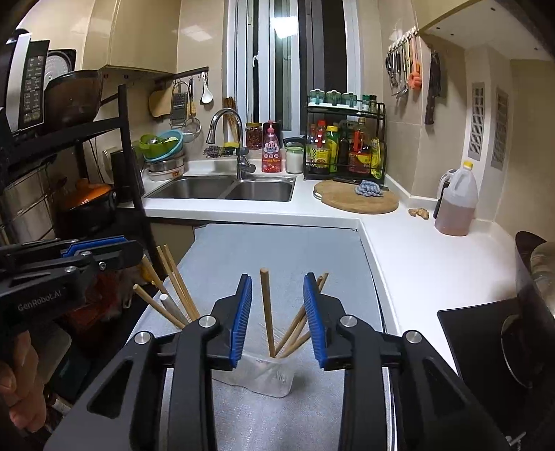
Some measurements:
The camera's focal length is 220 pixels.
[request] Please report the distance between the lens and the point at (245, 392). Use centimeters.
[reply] 26.3 cm
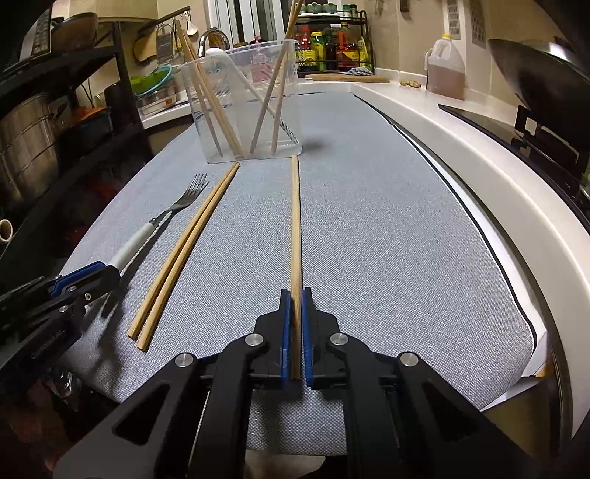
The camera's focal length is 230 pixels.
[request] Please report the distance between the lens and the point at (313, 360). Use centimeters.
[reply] 7.2 cm
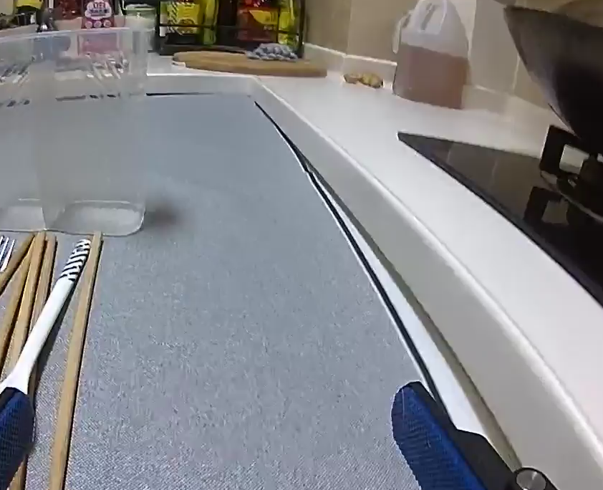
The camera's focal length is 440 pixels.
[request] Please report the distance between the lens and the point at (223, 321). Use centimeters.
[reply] 24.5 cm
